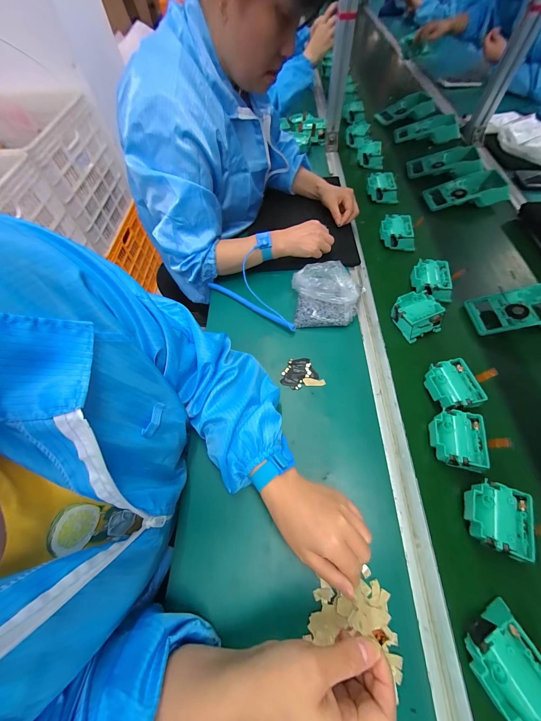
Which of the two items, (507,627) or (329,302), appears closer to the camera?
(507,627)

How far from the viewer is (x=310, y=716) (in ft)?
0.66

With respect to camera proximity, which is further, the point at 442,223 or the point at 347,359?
the point at 442,223

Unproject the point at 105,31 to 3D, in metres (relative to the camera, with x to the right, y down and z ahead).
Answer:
(-0.586, -1.166, 0.923)

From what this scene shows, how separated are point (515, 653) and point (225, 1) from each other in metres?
0.86

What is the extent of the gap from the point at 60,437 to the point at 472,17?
2213mm

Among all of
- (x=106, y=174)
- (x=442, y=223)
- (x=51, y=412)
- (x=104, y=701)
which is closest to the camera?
(x=51, y=412)

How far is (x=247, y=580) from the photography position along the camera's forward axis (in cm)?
34.2

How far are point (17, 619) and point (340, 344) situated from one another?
469 millimetres

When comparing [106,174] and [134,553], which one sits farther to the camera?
[106,174]

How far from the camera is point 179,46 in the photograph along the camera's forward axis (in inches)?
14.79

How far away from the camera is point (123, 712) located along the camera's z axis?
0.728 ft

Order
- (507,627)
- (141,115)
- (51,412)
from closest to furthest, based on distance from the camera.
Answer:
(51,412) < (507,627) < (141,115)

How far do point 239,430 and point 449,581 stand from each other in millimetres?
330

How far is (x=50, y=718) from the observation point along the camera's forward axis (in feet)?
0.70

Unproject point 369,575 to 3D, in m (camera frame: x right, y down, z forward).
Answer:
(0.124, 0.269, 0.325)

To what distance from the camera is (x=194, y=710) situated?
22.4 centimetres

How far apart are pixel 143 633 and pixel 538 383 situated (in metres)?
0.67

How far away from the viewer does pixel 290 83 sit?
2.852ft

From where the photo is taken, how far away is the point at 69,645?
0.687 ft

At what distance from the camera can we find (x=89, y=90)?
1004 mm

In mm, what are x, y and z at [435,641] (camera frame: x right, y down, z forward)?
(187, 318, 295)

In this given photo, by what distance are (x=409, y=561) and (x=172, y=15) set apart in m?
0.84
